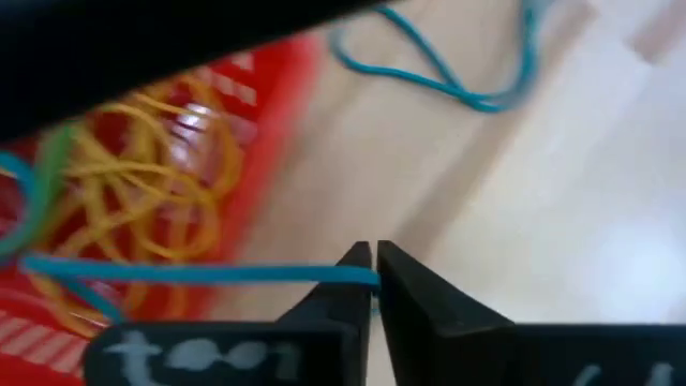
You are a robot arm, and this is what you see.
Depth to the point at (87, 135), please. Use centimetres.
Answer:
10.9 cm
Depth to the point at (635, 17), please. Use centimetres.
Answer:
15.0 cm
Depth to the point at (229, 264), please. Use centimetres.
Answer:
12.2 cm
Depth to the point at (65, 224), please. Use centimetres.
Answer:
11.1 cm
Depth to the point at (595, 34), please. Use centimetres.
Answer:
14.7 cm
Depth to the point at (619, 131), please. Use centimetres.
Answer:
14.9 cm
Give me the depth of the point at (505, 356). Use centimetres.
Answer:
3.9 cm
I need the actual distance from the point at (619, 131) to the point at (635, 17), not the on-screen one. Use centimetres.
Answer:
5.1 cm
